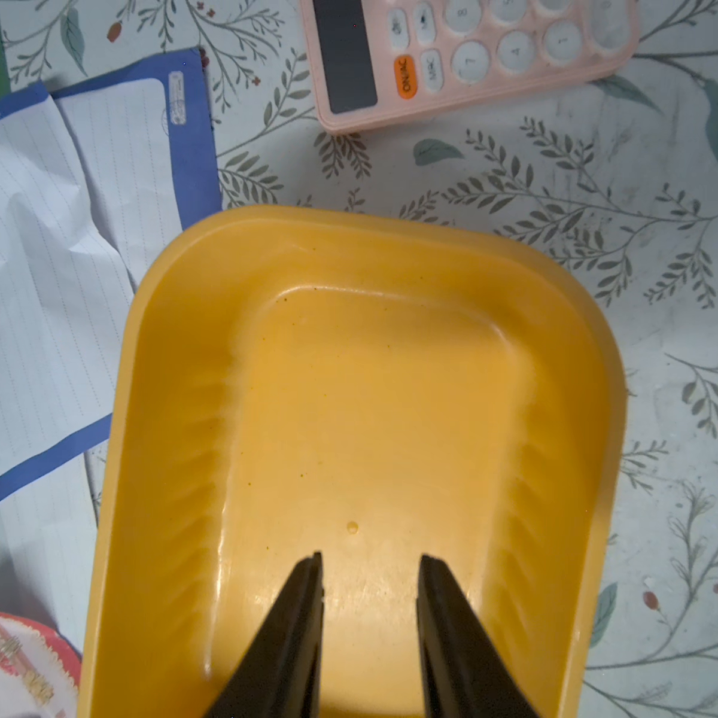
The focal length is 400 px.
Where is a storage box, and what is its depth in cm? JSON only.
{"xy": [358, 396], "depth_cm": 18.8}
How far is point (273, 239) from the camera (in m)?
0.148
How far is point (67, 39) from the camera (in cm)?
20.8
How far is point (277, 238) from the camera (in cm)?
14.7
